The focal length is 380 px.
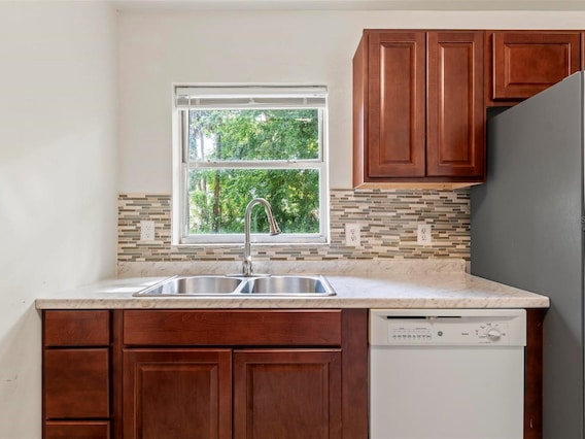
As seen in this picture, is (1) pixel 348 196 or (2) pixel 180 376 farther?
(1) pixel 348 196

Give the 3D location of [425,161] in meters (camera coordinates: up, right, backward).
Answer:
(0.27, 0.61, -1.75)

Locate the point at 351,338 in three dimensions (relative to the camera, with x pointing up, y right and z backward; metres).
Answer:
(-0.45, 0.22, -1.42)

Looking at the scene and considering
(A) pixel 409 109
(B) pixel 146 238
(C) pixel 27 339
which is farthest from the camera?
(B) pixel 146 238

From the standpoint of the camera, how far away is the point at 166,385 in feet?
4.62

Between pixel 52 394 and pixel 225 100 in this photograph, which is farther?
pixel 225 100

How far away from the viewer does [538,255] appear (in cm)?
146

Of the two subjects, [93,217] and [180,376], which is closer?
[180,376]

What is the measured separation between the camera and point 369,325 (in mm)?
1423

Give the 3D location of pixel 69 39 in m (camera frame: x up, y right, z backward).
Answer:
(0.76, -0.94, -1.58)

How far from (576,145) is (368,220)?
3.31ft

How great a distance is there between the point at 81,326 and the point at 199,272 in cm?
72

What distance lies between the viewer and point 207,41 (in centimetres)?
208

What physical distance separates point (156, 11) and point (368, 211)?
1.60 meters

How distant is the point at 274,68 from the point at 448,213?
125 cm

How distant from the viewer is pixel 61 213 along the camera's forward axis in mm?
1543

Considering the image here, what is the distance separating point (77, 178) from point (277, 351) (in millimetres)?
1148

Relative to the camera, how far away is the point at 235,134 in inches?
86.3

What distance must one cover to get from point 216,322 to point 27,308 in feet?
2.21

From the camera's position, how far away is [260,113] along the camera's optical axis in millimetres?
2188

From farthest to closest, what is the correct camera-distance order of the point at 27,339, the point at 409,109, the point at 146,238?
the point at 146,238
the point at 409,109
the point at 27,339

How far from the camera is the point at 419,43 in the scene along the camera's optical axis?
174 cm

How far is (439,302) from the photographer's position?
1414mm
